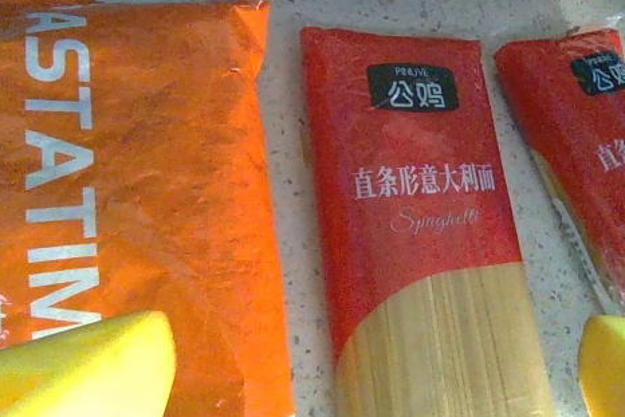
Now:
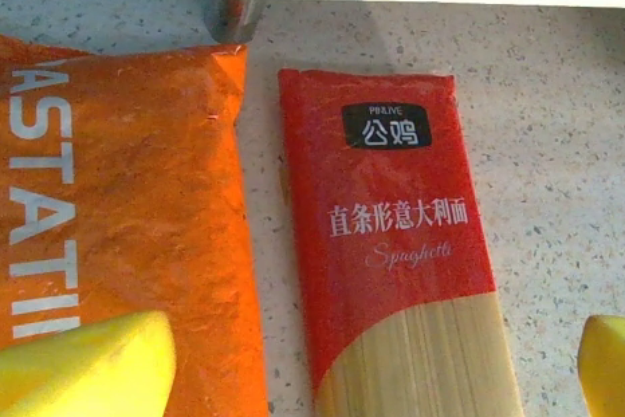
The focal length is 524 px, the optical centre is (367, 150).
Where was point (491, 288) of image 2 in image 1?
[518, 258]
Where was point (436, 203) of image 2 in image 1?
[463, 168]
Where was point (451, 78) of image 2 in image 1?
[477, 42]
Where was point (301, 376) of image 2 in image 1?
[321, 343]
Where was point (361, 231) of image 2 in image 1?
[386, 194]
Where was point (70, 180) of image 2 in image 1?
[88, 125]
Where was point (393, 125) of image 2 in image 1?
[420, 87]
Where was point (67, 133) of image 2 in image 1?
[85, 77]
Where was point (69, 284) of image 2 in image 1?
[87, 233]
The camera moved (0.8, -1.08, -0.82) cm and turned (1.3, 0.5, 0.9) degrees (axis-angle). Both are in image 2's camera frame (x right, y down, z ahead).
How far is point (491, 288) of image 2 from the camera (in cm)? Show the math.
Same point in image 1: (518, 258)
Lens distortion: small
Corrected for the turn = (518, 258) rotated by (-1.3, -0.5, -0.9) degrees = (516, 268)
Parallax in x = 516 - 491 = 25 px
Pixels from centre = 516 - 367 = 149 px
Depth = (focal length × move right - pixels from centre × move ahead) / parallax = (524 × 0.8 - 149 × (-0.82)) / 25 = (419.2 - (-122.18)) / 25 = 541.38 / 25 = 21.7 cm
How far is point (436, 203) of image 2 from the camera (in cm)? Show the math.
Same point in image 1: (463, 168)
Lens distortion: small
Corrected for the turn = (463, 168) rotated by (-1.3, -0.5, -0.9) degrees = (459, 178)
Parallax in y = 178 - 203 = -25 px
Pixels from centre = 178 - 150 = 28 px
Depth = (focal length × move down - pixels from centre × move ahead) / parallax = (524 × (-1.08) - 28 × (-0.82)) / (-25) = (-565.92 - (-22.96)) / (-25) = -542.96 / (-25) = 21.7 cm
